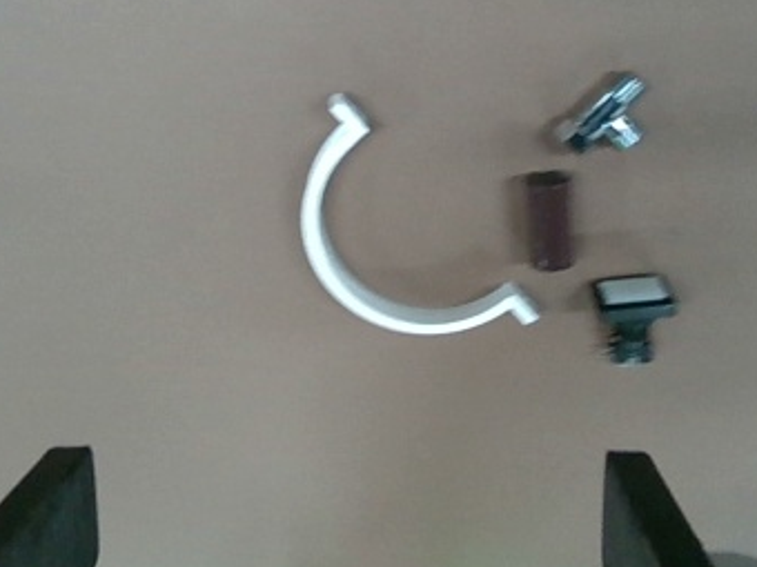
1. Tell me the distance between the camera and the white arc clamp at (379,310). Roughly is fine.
Somewhere near 58 cm.
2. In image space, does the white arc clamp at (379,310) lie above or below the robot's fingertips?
In the frame, the white arc clamp at (379,310) is above the robot's fingertips.
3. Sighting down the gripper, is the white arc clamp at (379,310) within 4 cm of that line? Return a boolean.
False
